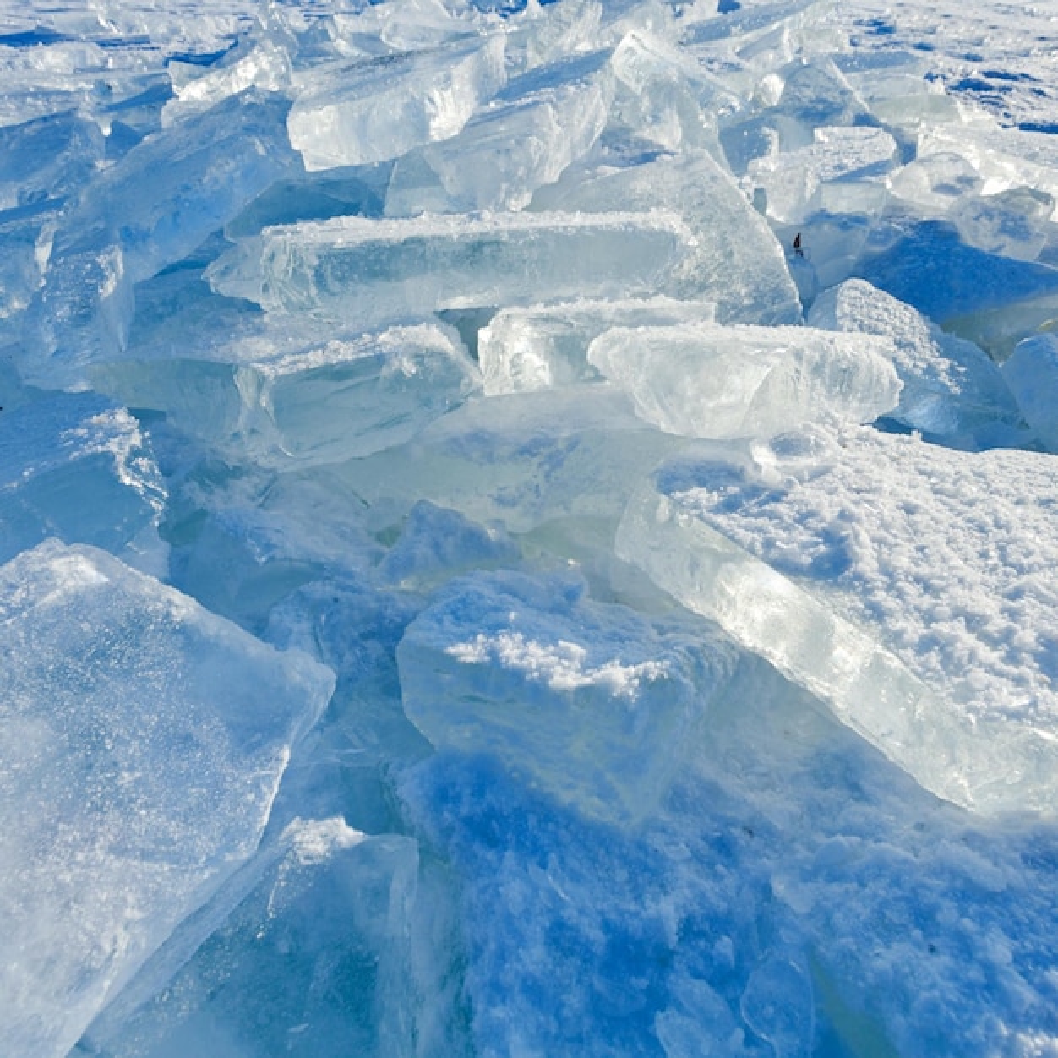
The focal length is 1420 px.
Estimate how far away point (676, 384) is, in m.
2.16
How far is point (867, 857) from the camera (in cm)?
182.9
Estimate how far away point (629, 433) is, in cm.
230.8
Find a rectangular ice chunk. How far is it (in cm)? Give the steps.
Location: (450, 262)
Edge pixels: (207, 272), (690, 245)
Apparent span = sqrt((690 - 207)^2 + (272 - 245)^2) = 484 px
Real span: about 85.0 cm
Depth = focal length * real span / apparent span = 1420 * 85.0 / 484 = 249.4 cm
